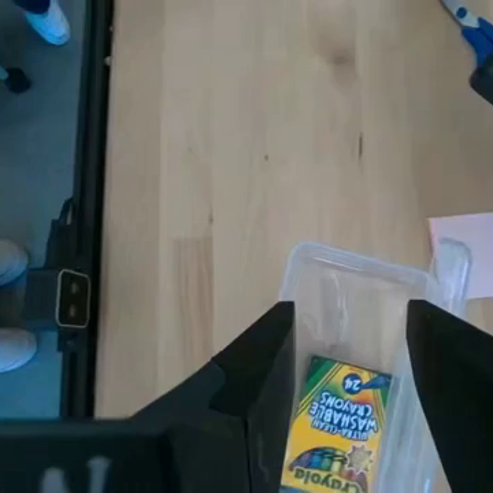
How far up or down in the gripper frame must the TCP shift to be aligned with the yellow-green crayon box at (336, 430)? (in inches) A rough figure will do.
Just 8 inches down.
